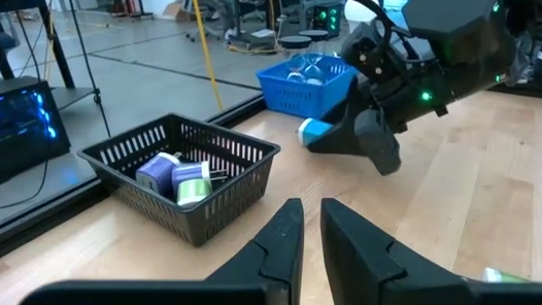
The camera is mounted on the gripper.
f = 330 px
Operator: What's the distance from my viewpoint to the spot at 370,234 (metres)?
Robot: 0.077 m
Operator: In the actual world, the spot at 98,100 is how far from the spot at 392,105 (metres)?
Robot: 2.905 m
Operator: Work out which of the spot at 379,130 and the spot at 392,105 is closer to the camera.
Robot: the spot at 379,130
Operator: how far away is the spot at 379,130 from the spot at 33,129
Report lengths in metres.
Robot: 2.267 m
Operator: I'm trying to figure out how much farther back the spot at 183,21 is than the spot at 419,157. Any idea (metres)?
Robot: 5.151 m
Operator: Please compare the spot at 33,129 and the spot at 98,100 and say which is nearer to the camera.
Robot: the spot at 33,129
